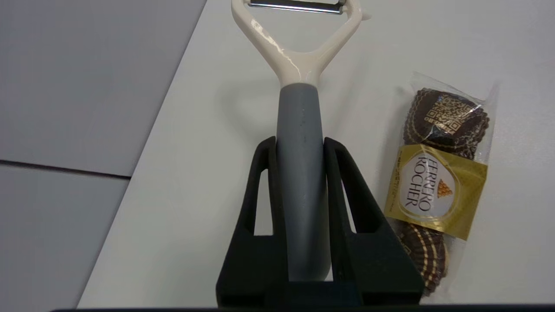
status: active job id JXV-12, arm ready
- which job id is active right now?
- the active job id is JXV-12.
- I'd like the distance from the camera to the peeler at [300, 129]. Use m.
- 0.121 meters.
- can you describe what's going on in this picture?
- a black gripper is around the grey handle of a kitchen tool, which is over a pale surface. to the right is a clear packet of ferrero rocher chocolates with a gold label. on the left there are plain grey panels with a dark seam between them.
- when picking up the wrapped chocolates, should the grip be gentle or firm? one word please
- gentle
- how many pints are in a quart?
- two pints
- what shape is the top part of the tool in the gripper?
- like a letter y
